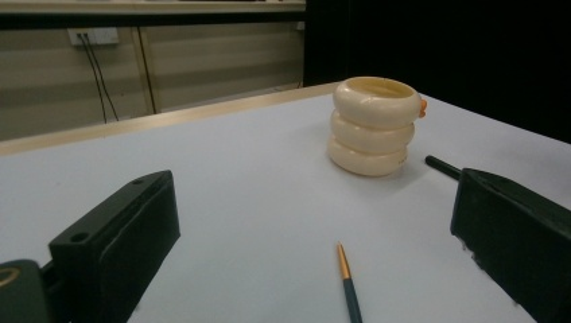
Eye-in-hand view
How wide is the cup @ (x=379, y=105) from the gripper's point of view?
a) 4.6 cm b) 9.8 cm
b)
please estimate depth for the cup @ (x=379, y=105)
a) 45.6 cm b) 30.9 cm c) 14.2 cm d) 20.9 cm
b)
